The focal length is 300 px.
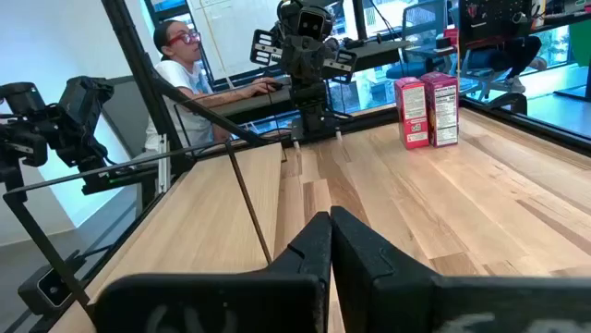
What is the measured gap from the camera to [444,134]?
54.8cm

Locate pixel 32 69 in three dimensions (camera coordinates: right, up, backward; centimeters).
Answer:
(-224.6, 81.1, -247.5)

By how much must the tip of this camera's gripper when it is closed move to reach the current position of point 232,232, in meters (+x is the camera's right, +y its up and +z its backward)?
(-0.100, -0.066, -0.276)

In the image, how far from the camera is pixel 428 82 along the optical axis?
0.536 meters

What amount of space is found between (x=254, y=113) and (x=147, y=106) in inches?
17.46

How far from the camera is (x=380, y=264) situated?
64 millimetres

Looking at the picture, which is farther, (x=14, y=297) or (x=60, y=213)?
(x=60, y=213)

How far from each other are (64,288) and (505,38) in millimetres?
2704

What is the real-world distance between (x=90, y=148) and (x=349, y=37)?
1.208 m

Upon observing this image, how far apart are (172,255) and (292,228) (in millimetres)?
163

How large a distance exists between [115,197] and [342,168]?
3.647 metres

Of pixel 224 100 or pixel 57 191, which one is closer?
pixel 224 100

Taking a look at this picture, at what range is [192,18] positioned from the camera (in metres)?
3.053

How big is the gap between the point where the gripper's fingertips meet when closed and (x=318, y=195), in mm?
396

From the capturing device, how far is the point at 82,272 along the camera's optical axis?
451 mm

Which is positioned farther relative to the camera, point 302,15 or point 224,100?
point 224,100

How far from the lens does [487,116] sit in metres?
0.645

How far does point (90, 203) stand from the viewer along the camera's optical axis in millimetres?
3150

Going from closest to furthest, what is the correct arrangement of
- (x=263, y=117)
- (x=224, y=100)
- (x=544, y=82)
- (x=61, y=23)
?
(x=263, y=117) < (x=224, y=100) < (x=61, y=23) < (x=544, y=82)

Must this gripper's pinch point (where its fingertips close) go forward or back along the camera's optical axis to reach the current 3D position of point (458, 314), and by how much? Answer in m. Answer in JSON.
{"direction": "back", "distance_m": 0.074}

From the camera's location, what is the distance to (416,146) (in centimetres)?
58.5

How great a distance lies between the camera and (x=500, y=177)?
42.5cm

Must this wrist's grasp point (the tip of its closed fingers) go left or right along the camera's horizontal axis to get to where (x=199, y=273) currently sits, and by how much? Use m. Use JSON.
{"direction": "left", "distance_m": 0.120}

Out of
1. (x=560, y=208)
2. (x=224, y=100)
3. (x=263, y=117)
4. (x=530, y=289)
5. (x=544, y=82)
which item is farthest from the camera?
(x=544, y=82)

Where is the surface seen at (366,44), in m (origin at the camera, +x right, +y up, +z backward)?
(0.284, 0.537, -1.313)

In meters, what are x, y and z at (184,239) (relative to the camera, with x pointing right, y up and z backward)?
(-0.156, -0.096, -0.397)

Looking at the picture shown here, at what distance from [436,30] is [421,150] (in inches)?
98.69
